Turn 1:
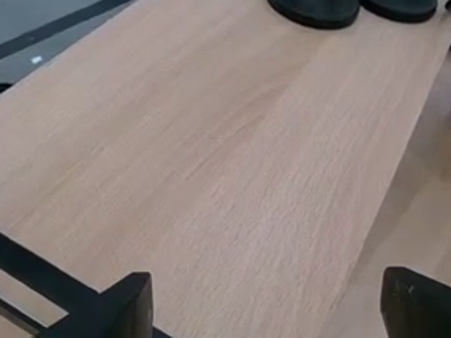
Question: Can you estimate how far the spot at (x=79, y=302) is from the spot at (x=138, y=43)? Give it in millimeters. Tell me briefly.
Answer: About 194 mm apart.

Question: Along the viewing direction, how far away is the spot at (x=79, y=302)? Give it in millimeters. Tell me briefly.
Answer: It's about 160 mm away.

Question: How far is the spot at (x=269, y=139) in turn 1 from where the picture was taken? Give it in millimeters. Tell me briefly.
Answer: About 275 mm.

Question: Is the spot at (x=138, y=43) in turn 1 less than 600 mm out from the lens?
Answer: yep

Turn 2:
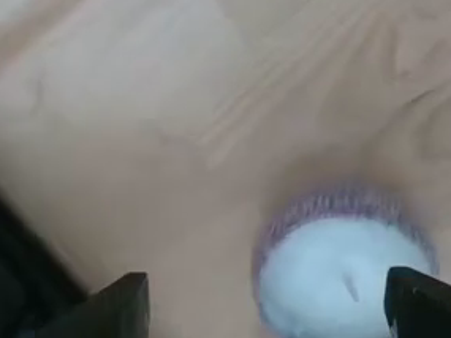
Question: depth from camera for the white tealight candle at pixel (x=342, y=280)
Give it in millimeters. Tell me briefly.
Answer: 169 mm from the camera.

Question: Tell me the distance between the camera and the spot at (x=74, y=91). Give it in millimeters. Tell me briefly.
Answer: The depth is 201 mm.

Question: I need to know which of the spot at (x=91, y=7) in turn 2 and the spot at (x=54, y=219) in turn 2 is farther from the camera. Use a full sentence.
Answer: The spot at (x=54, y=219) in turn 2 is the more distant one.

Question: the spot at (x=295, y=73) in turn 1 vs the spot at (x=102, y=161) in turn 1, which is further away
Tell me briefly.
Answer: That's the spot at (x=295, y=73) in turn 1.

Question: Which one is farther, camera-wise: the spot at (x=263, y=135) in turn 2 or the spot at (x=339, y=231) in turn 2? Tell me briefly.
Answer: the spot at (x=263, y=135) in turn 2

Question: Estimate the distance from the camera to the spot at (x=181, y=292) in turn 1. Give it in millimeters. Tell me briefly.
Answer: 204 mm from the camera.

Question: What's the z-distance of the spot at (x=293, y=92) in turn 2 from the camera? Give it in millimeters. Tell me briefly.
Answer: 186 mm or so.

